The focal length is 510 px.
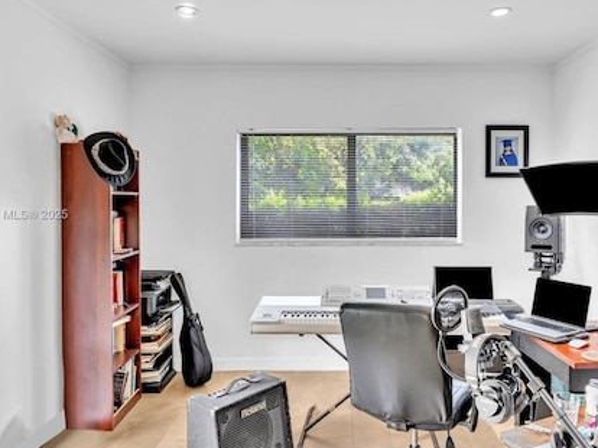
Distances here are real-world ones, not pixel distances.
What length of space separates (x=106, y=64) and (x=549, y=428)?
3.58 meters

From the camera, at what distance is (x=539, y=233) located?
3273 millimetres

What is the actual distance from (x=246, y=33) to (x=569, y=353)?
8.63 ft

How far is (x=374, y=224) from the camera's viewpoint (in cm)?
418

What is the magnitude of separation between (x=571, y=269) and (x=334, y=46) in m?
2.40

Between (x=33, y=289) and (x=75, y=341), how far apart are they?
18.0 inches

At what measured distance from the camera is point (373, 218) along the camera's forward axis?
13.7ft

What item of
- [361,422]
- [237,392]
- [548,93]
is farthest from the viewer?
[548,93]

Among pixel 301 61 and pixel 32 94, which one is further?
pixel 301 61

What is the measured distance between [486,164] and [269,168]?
69.3 inches

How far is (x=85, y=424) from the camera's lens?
10.8 ft

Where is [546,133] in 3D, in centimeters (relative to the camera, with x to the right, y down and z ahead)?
(200, -73, 397)

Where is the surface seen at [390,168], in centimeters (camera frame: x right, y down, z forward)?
(76, -46, 416)

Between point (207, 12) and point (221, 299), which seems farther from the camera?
point (221, 299)

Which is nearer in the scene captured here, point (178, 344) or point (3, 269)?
point (3, 269)

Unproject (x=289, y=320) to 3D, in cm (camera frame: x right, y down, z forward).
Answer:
(-5, 55, 300)

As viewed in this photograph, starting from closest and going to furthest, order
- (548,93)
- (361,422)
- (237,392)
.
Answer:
(237,392) → (361,422) → (548,93)

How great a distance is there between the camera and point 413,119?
406 cm

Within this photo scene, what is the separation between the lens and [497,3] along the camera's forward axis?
2.71 meters

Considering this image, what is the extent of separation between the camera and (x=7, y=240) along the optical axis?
282 centimetres

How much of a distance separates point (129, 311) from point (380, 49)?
8.20 ft

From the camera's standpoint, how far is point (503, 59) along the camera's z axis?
3.79 m

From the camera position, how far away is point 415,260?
4.10m
